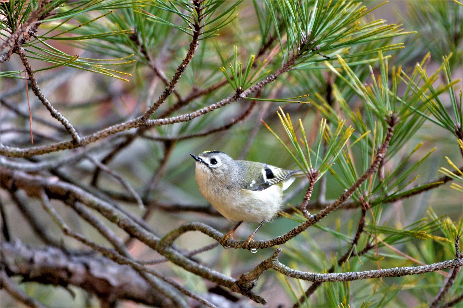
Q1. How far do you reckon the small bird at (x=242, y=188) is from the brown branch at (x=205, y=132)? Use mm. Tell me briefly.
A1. The distance is about 57 mm.

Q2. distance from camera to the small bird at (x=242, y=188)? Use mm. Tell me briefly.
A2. It's 479 mm away.

